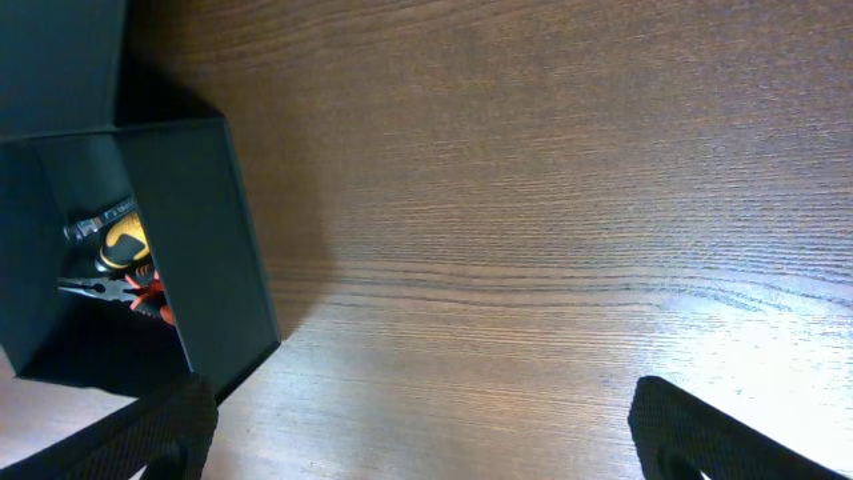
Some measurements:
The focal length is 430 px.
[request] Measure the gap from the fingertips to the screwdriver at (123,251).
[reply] 32.8 cm
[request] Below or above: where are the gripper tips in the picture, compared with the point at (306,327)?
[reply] below
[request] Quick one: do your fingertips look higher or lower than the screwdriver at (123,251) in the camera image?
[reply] lower
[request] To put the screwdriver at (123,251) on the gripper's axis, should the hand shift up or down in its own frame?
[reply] down
